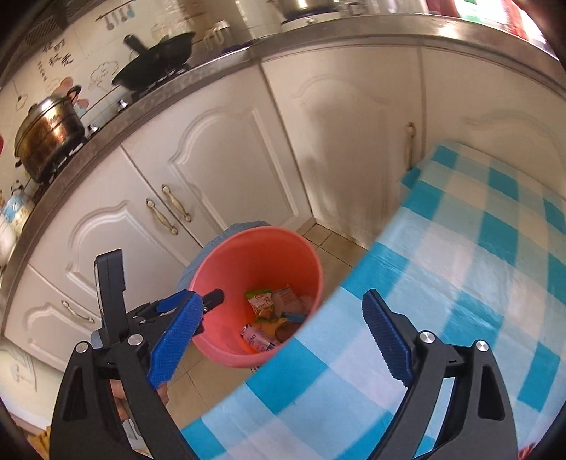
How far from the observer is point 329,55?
0.32 metres

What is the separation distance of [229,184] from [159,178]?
20.3cm

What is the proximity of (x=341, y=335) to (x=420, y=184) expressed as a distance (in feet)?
0.65

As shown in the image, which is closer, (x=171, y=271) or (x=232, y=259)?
(x=232, y=259)

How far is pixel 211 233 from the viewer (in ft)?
2.04

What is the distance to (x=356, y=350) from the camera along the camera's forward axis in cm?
13.9

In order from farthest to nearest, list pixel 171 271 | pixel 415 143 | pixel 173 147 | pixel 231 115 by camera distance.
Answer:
pixel 171 271 > pixel 231 115 > pixel 173 147 > pixel 415 143

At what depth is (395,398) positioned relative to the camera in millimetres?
105

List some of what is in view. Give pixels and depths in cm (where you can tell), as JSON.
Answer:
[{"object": "bin", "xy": [257, 257], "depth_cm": 40.3}, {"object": "pot", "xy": [49, 131]}, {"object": "blue checked cloth", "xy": [443, 282], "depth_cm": 14.7}, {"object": "wok", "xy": [155, 66]}]

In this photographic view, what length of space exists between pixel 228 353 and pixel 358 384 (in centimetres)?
17.6

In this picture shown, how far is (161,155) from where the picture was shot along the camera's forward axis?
0.43 metres

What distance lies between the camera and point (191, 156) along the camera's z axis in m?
0.48

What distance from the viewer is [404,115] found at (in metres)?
0.31

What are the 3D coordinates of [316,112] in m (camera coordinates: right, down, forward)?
(0.079, -0.302, 0.478)

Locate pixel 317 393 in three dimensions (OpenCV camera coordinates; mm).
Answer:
(23, 114, 126)

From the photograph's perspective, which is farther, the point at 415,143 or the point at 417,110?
the point at 415,143

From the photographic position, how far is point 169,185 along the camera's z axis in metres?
0.48

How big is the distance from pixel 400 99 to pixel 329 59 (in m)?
0.17
